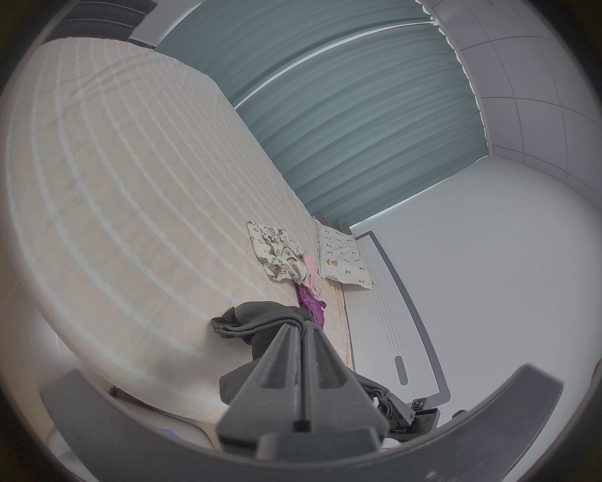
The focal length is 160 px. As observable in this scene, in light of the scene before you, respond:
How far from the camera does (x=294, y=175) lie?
164.2 centimetres

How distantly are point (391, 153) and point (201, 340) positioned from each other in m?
1.97

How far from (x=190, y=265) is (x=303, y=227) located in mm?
895

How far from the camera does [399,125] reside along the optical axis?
126.5 centimetres

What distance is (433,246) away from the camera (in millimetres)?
1020

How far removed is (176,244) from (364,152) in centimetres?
172.8

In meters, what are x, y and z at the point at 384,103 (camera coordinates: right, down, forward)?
(0.808, -1.330, 1.165)

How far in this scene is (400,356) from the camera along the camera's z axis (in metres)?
0.64

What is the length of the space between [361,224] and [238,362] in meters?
1.79

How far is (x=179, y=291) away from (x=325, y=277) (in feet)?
2.82

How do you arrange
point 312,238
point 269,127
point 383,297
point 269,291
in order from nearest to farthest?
1. point 269,291
2. point 383,297
3. point 312,238
4. point 269,127

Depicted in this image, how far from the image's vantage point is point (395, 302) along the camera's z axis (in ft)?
2.95

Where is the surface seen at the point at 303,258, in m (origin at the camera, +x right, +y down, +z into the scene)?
(0.014, 0.076, 0.696)

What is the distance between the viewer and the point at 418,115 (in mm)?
1170

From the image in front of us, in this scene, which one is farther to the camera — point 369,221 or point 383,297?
point 369,221

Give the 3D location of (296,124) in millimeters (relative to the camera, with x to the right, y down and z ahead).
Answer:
(-36, -1118, 1360)

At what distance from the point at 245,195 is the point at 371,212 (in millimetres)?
1582

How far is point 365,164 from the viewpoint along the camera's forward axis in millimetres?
1527

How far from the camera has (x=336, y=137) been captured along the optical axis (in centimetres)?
140.8

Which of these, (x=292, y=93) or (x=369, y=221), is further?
(x=369, y=221)

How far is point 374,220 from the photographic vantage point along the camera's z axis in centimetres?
171.7

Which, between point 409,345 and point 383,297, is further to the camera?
point 383,297

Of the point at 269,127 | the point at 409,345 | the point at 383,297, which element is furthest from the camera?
the point at 269,127
